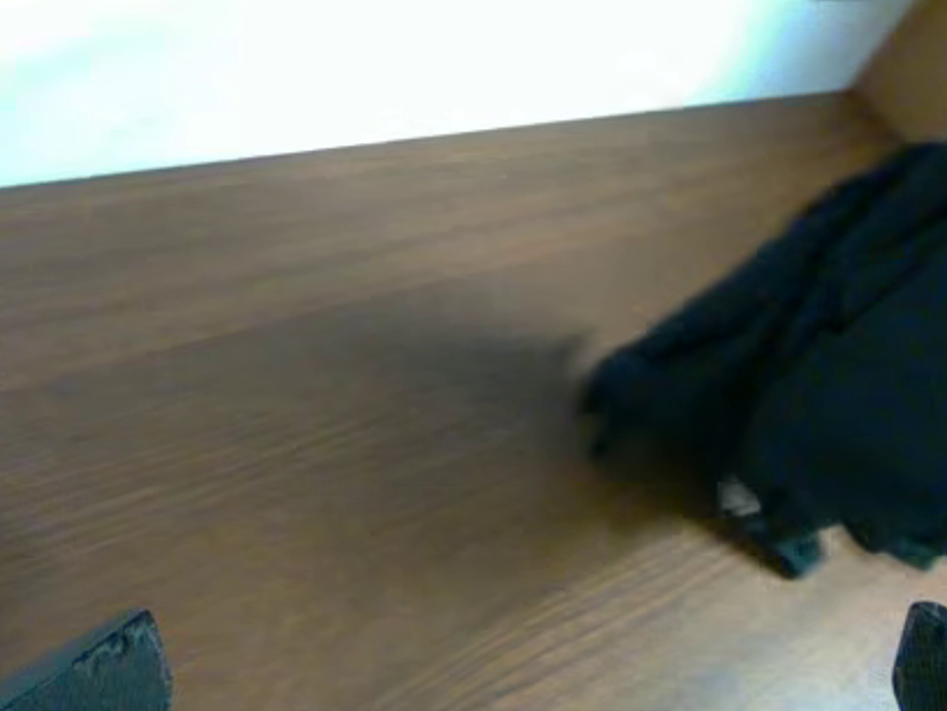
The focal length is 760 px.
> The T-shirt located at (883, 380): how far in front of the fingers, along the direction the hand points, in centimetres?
24 centimetres
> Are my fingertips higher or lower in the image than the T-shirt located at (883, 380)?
lower
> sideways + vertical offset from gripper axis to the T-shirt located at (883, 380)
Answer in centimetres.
16 centimetres to the right; 8 centimetres down
